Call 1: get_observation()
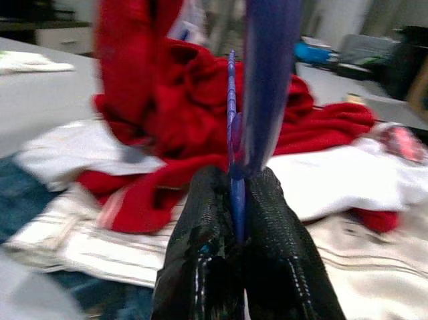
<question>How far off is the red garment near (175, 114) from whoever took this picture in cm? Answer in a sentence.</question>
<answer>The distance between the lens and the red garment near (175, 114) is 21.7 cm.</answer>
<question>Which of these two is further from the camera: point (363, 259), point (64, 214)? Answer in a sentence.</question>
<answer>Of the two, point (363, 259) and point (64, 214), the farther is point (64, 214).</answer>
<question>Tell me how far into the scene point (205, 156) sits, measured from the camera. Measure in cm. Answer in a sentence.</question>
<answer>Point (205, 156) has a depth from the camera of 21.4 cm.</answer>
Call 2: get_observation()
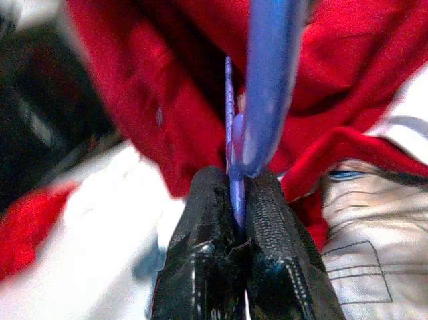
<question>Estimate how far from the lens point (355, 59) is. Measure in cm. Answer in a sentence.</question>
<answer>Relative to the camera, point (355, 59) sits at a depth of 14.2 cm.</answer>
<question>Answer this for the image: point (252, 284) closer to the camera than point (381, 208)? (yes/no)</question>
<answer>Yes.</answer>
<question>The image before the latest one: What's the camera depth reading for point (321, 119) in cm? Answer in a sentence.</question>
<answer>The range from the camera to point (321, 119) is 25.3 cm.</answer>
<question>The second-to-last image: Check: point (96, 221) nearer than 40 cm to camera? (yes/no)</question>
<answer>Yes.</answer>
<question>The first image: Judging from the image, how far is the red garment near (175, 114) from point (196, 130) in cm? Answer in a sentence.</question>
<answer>The vector from the red garment near (175, 114) to point (196, 130) has a length of 2.2 cm.</answer>
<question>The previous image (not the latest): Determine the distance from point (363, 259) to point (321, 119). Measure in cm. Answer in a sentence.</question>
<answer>The vector from point (363, 259) to point (321, 119) has a length of 13.1 cm.</answer>
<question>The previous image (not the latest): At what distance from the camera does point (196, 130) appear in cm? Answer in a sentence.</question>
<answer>Point (196, 130) appears at a camera distance of 22.2 cm.</answer>
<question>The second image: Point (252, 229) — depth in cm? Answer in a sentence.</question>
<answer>Seen from the camera, point (252, 229) lies at a depth of 6.4 cm.</answer>
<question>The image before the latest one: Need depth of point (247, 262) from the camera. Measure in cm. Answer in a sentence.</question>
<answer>Along the camera's viewing axis, point (247, 262) is 6.3 cm out.</answer>
